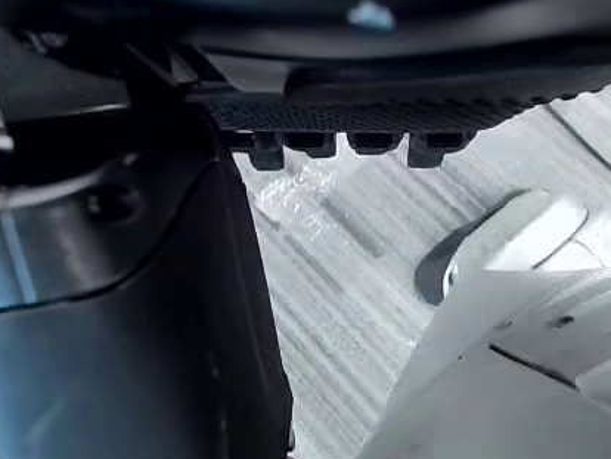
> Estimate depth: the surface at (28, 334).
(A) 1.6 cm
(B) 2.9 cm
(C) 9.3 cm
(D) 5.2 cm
D
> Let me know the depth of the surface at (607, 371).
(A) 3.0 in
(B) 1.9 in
A
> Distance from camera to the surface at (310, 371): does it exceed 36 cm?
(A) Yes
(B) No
A
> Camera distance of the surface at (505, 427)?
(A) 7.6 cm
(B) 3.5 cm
A
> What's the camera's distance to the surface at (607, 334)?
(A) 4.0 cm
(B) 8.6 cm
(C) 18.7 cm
B
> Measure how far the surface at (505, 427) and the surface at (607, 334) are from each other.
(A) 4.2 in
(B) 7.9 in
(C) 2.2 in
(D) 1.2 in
D
